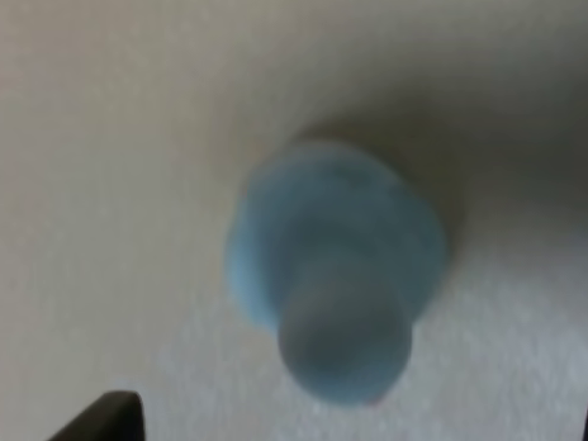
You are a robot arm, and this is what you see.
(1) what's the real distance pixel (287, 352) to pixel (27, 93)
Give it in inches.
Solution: 3.1 inches
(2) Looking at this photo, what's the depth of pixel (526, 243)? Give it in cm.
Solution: 17.6 centimetres
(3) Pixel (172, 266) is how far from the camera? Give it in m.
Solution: 0.184 metres
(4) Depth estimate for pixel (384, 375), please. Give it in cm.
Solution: 14.5 centimetres
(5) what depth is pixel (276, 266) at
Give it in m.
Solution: 0.155 metres
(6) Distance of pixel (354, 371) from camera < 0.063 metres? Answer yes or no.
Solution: no
